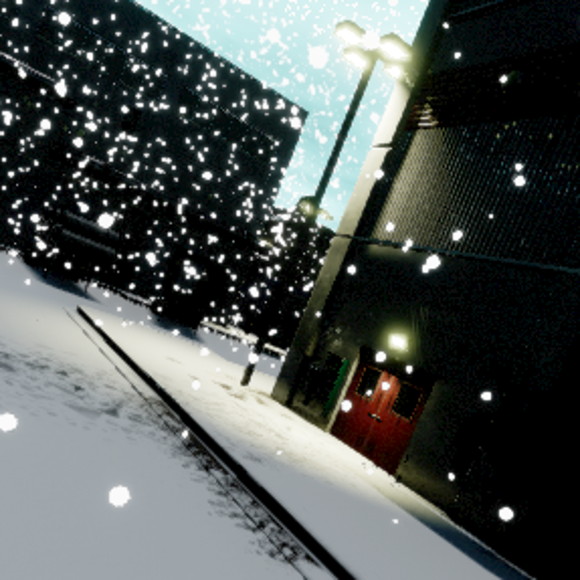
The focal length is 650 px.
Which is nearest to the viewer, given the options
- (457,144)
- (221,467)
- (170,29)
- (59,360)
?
(221,467)

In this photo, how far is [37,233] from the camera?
34562mm

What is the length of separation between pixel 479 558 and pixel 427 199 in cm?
917

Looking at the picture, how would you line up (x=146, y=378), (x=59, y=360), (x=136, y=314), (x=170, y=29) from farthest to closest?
(x=170, y=29) > (x=136, y=314) > (x=146, y=378) > (x=59, y=360)

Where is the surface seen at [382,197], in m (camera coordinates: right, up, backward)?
(2.46, 2.26, -17.76)

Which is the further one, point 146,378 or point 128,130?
point 128,130

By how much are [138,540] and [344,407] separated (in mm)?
4181

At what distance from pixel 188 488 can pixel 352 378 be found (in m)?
8.35

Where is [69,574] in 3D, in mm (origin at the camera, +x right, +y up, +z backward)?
(-1764, -2271, -4852)

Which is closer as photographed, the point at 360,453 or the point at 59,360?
the point at 59,360

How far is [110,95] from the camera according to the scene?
40.1m

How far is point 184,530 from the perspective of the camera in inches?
264

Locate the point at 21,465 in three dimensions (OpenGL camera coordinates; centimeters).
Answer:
(-290, -191, -681)

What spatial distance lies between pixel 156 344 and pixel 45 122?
10262 mm

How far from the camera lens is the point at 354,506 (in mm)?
9564

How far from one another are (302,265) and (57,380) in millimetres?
47567

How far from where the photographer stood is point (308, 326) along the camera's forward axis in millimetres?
18118

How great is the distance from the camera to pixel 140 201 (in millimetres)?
41205

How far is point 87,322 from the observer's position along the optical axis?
2023 centimetres

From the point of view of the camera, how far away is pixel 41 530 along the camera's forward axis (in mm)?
5451

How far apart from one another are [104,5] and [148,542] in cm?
3857

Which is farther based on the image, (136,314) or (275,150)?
(275,150)

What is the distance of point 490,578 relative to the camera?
27.5ft
